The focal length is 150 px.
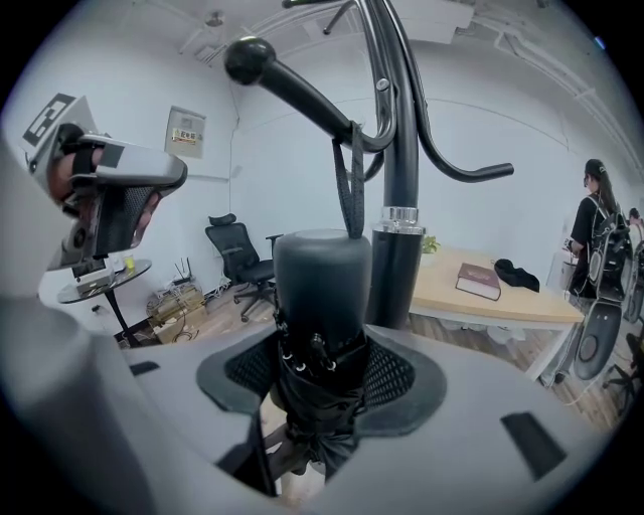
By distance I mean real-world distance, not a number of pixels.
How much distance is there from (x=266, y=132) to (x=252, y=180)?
1.957 ft

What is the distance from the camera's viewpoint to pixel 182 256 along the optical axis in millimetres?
1294

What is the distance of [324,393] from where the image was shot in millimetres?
83

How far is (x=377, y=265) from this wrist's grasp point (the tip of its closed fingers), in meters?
0.08

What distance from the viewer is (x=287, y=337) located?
90 millimetres

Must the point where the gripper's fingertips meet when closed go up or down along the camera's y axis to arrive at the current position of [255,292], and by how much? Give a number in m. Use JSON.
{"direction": "down", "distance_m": 0.376}

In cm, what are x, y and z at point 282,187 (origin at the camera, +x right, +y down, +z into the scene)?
(-41.7, -70.1, 151.0)

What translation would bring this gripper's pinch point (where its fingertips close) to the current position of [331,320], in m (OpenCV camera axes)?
(0.013, -0.015, -0.025)

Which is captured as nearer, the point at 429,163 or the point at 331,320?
the point at 331,320

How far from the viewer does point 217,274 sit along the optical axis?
1.71 m

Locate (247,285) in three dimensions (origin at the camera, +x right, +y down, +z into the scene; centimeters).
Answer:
(-101.5, 43.1, 192.3)

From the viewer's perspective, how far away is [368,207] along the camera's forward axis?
1.31 meters

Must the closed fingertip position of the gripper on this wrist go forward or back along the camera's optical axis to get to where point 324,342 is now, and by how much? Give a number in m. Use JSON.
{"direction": "back", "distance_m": 0.023}

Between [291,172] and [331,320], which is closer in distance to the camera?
[331,320]

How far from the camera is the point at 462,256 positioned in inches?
30.20

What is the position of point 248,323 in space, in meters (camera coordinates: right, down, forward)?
(-0.690, 0.657, 1.271)

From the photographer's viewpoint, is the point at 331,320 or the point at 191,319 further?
the point at 191,319

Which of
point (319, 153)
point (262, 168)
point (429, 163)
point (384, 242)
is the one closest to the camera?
point (384, 242)

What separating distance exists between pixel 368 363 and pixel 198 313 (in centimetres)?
177.6

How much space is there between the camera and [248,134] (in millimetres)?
1491

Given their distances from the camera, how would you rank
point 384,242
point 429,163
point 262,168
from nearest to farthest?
point 384,242 < point 429,163 < point 262,168

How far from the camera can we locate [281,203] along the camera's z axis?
1.56 m

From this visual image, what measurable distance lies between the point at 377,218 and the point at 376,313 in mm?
1301

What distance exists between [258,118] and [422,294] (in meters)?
2.31

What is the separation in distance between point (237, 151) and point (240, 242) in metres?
1.19

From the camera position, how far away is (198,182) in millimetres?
1333

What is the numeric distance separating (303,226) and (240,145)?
1373mm
